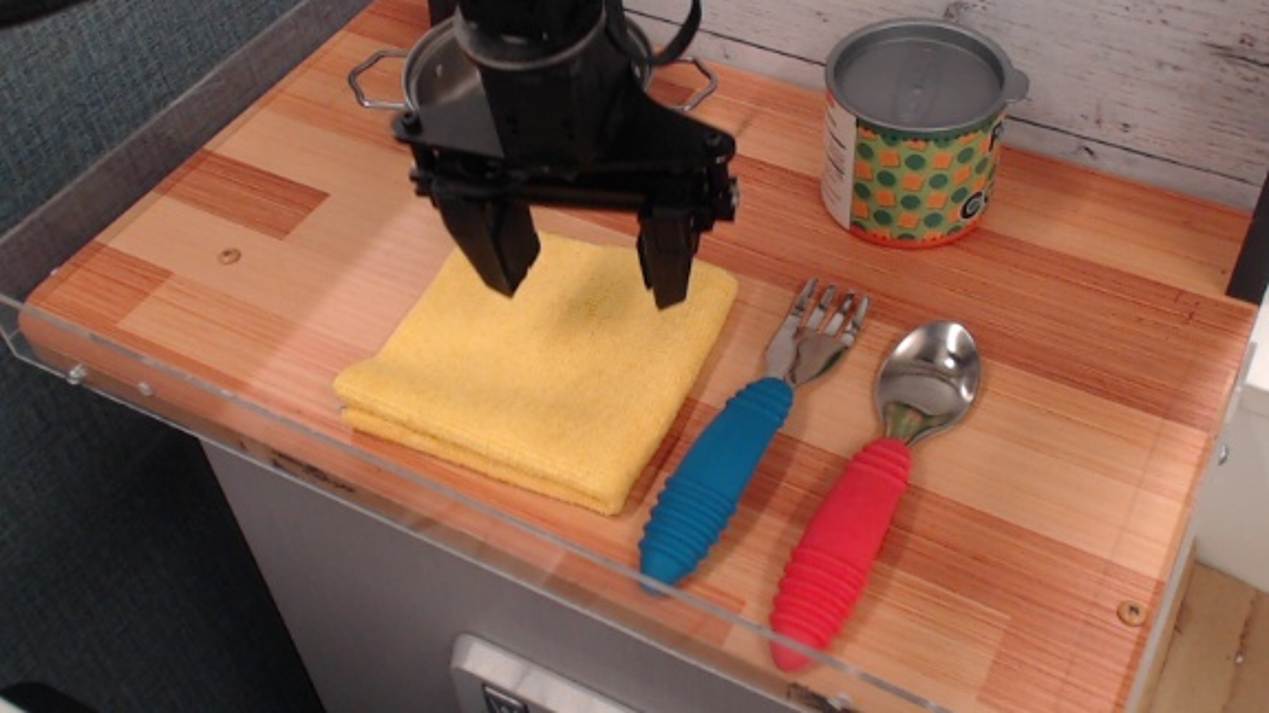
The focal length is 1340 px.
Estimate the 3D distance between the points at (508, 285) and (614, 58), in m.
0.090
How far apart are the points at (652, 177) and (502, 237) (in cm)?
5.7
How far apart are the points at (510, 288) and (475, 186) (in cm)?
4.6
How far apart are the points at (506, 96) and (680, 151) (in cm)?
5.2
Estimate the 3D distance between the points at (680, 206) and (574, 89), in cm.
5.0
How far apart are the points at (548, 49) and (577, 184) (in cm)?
6.4
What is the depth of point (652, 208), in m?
0.394
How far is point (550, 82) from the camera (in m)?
0.359
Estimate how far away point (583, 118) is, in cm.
36.9
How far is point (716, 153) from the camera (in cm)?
38.1
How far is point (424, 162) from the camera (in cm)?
41.0
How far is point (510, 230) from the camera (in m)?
0.434
